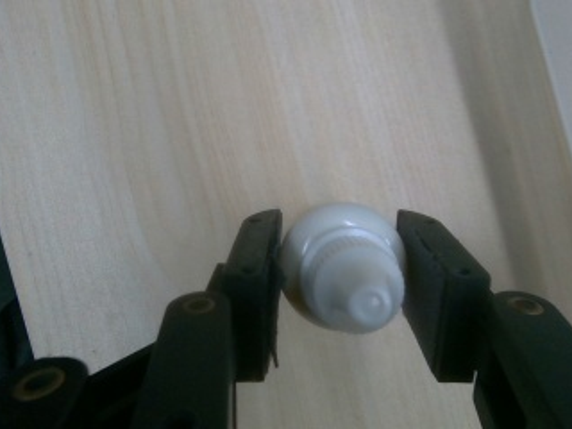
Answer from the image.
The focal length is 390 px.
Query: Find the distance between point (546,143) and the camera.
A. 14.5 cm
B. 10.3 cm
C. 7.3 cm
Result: A
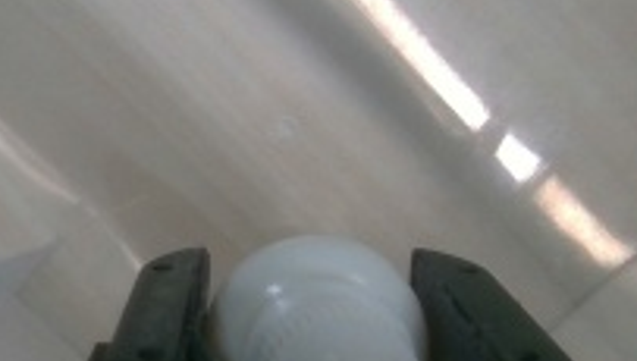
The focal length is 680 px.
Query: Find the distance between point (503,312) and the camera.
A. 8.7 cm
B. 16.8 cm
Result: A
